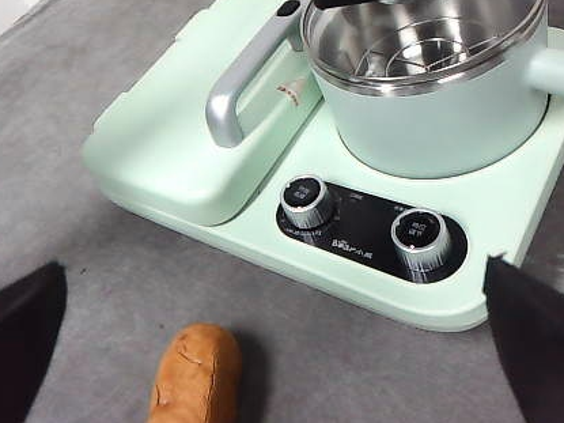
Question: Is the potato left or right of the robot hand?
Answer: Left

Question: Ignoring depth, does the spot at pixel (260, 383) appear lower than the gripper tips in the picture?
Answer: Yes

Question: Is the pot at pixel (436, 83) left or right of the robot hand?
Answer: Right

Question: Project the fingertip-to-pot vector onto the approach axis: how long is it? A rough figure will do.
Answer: Roughly 0.23 meters

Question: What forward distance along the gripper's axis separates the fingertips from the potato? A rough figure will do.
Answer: Roughly 0.18 meters

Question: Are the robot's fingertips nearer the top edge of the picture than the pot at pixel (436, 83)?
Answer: No

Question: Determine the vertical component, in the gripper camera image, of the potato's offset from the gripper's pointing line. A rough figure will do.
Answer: 0.21 meters down

